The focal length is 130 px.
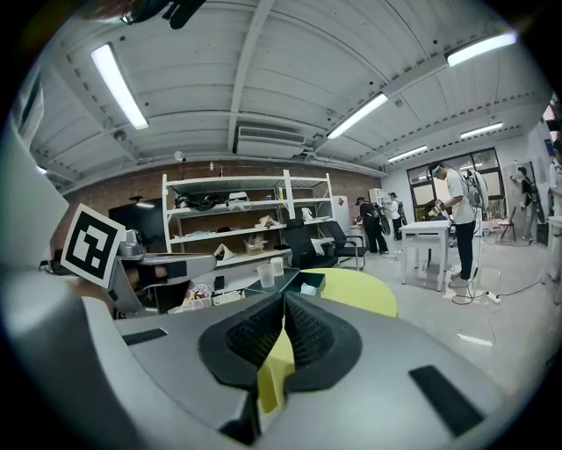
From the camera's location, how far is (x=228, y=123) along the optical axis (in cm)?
201.1

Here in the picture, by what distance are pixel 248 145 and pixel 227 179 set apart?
92.0 cm

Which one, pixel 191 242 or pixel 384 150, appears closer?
pixel 191 242

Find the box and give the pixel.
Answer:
[304, 284]

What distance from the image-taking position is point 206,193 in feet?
7.993

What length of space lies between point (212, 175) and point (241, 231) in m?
1.491

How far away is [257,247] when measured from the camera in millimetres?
2201

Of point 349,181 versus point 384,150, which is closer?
point 384,150

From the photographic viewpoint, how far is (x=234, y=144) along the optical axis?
255.7cm

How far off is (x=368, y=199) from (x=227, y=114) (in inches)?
203.08

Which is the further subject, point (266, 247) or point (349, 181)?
point (349, 181)

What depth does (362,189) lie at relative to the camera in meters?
4.487

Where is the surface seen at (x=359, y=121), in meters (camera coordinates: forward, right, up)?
(2.215, 1.659, 2.276)

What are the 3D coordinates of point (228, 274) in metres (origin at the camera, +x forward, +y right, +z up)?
(2.561, -1.120, -0.991)

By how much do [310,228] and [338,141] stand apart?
2.456 metres

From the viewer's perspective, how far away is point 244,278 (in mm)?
2388

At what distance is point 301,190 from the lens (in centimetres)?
333.1

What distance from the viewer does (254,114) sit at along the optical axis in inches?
70.02
